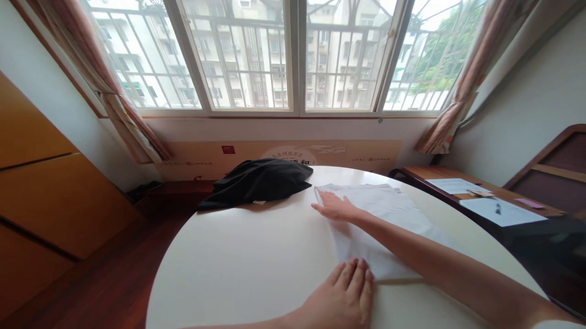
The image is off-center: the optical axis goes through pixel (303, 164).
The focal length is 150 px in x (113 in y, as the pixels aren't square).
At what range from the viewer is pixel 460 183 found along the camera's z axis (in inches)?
42.02

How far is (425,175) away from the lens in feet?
3.985

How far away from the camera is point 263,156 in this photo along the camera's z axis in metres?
1.420

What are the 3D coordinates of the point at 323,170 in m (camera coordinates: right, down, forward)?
(0.103, 0.040, 0.760)

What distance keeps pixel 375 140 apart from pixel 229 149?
4.701 ft

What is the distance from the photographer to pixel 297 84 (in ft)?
3.751

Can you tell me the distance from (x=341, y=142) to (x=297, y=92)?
70.2 cm

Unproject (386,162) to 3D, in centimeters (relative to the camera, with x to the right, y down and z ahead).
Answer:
(94.2, -3.4, 166.8)

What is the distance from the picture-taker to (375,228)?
0.283m

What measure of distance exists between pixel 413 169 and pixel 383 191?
1.104 m

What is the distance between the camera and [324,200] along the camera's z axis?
0.423 metres

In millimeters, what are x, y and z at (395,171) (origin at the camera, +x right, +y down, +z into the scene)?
(897, 78, 1419)

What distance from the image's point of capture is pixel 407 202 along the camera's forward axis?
47.2 centimetres

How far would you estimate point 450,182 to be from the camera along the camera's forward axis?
108.4 cm

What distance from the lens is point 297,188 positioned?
0.530 m

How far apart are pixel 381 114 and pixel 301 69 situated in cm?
83.2

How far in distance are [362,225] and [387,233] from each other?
4.6cm

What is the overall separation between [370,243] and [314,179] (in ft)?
1.219
